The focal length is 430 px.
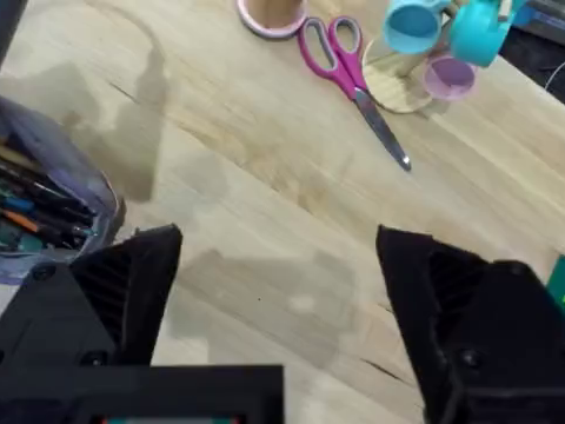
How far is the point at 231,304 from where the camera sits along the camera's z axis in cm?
44.2

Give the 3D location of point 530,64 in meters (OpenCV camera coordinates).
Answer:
(0.923, -0.552, 1.608)

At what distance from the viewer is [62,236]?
38.4cm

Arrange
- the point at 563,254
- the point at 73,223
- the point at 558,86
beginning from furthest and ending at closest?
the point at 558,86
the point at 563,254
the point at 73,223

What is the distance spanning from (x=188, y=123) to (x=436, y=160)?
290 millimetres

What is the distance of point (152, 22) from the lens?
45.4 cm

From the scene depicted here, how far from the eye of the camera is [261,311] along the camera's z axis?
0.448 meters

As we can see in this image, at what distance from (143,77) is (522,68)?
160.3 centimetres

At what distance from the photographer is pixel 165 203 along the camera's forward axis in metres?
0.437

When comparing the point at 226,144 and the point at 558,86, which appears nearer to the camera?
the point at 226,144

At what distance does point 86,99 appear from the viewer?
0.430 meters

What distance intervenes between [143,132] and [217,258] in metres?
0.150

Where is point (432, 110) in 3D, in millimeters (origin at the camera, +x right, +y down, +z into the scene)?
(181, -123, 521)

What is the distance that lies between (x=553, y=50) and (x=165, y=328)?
1.824 metres

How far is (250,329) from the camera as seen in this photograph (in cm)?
44.4

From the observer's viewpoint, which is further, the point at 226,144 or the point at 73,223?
the point at 226,144

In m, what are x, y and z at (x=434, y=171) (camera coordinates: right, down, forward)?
(0.181, -0.048, 0.513)

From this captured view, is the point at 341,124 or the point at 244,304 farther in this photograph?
the point at 341,124

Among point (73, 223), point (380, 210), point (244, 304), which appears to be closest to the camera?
point (73, 223)

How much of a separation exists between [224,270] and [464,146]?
32.5cm

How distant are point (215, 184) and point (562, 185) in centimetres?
43.8

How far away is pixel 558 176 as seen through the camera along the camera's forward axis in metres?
0.553

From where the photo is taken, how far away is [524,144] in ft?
1.794
